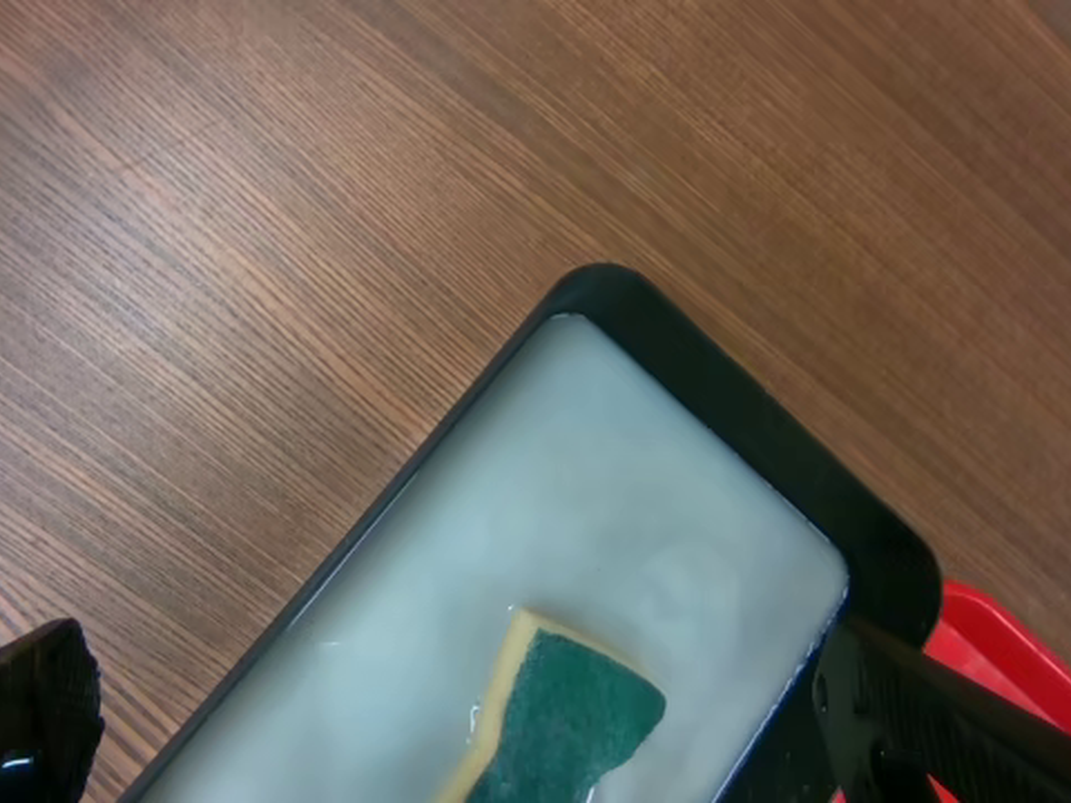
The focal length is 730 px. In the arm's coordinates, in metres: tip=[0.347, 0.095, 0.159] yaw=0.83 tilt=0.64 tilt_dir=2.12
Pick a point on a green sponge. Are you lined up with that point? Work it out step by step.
Green sponge: at (574, 710)
Spot straight below the gripper: (358, 566)
Error right in the image ≈ 0.071 m
Error up in the image ≈ -0.045 m
Image right, in the arm's axes = (cos(yaw), sin(yaw)) = (cos(0.83), sin(0.83)) = (0.675, 0.738)
Image up, in the arm's axes = (-sin(yaw), cos(yaw)) = (-0.738, 0.675)
Move = error right · image right + error up · image up = 0.071 · (0.675, 0.738) + (-0.045) · (-0.738, 0.675) = (0.081, 0.022) m
New position = tip + move = (0.347, 0.095) + (0.081, 0.022) = (0.428, 0.117) m
Length of the move = √(0.081² + 0.022²) = 0.084 m
Lined up (within 0.02 m)? 0.084 ≥ 0.02, so no
